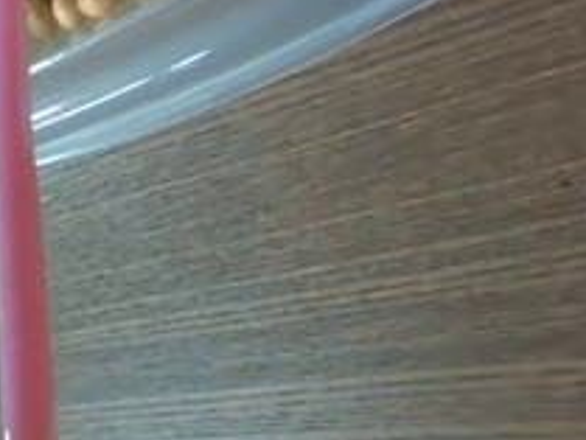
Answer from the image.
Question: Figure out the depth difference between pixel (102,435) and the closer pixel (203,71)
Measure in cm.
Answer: 11.8

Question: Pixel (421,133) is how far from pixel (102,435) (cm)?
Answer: 10.9

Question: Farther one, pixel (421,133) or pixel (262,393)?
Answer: pixel (262,393)

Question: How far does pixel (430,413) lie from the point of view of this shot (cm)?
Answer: 19.7

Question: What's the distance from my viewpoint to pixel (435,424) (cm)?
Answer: 19.7

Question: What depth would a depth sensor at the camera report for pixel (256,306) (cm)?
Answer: 19.8

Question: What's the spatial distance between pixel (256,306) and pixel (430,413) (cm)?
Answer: 4.1

